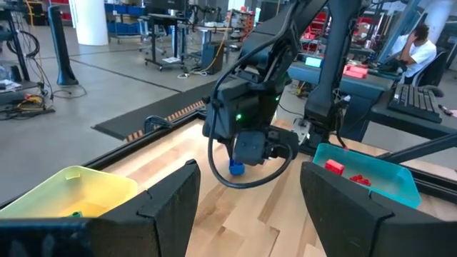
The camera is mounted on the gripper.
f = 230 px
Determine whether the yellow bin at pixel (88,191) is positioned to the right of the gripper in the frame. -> nope
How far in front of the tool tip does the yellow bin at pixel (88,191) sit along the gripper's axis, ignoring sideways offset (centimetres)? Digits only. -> 22
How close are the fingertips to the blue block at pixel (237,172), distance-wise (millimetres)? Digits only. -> 392
